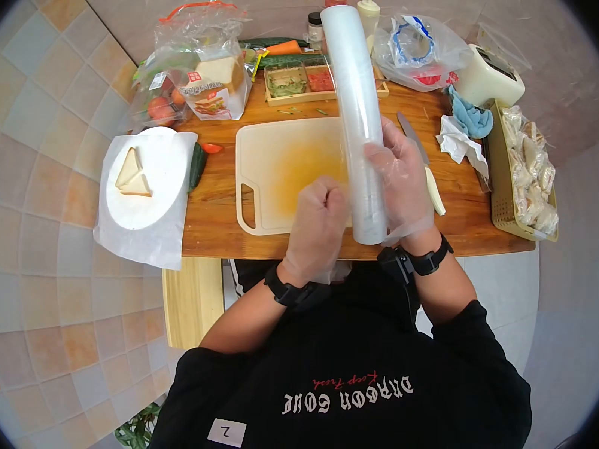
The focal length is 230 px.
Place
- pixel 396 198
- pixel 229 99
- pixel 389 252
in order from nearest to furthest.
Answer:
pixel 396 198 < pixel 389 252 < pixel 229 99

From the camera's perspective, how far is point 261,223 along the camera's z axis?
43.0 centimetres

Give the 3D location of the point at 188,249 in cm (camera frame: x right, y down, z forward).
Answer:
(-22.7, 5.0, 43.1)

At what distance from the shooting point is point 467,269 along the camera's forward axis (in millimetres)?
1084

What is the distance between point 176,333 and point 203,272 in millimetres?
260

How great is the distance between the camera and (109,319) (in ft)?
1.662

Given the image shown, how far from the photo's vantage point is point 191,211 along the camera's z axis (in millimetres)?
441

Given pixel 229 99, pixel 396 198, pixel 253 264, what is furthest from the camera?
pixel 253 264

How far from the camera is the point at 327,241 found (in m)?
0.279

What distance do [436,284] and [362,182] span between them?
200 millimetres

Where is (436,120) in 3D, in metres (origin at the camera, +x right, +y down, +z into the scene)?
(0.348, -0.261, 0.463)

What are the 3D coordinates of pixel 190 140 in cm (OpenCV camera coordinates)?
(-23.7, -18.6, 44.0)

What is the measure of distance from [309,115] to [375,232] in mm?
314

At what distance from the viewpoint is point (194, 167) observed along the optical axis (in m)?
0.434

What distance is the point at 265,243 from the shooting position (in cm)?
42.6

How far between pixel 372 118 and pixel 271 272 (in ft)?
0.813

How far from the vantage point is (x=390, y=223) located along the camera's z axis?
27.8cm

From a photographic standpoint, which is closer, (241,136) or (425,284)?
(425,284)

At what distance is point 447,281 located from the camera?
296 mm

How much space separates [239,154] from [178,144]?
0.148 meters

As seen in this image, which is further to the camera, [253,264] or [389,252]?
[253,264]

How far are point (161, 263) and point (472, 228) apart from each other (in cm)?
69.1

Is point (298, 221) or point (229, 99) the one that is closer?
point (298, 221)
